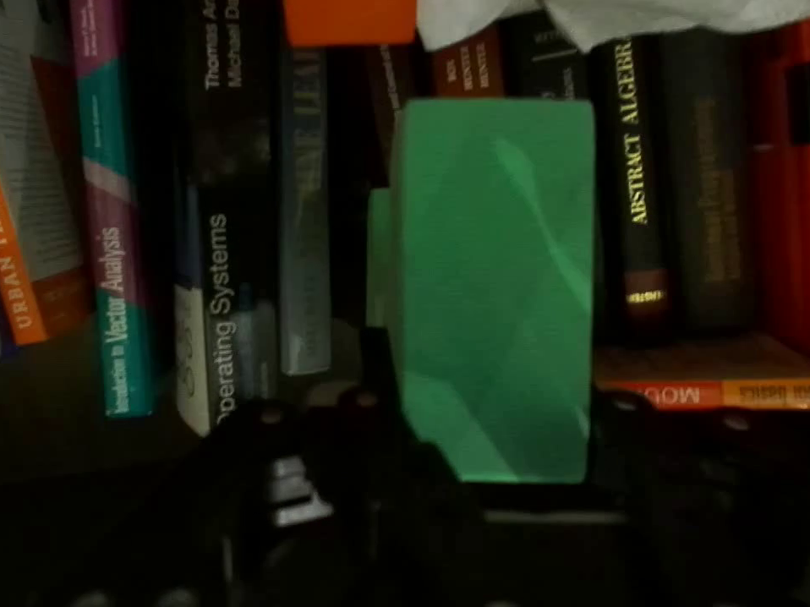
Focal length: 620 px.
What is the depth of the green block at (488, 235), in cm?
12.1
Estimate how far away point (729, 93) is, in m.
0.24
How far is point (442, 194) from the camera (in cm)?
11.8
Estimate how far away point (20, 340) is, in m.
0.26
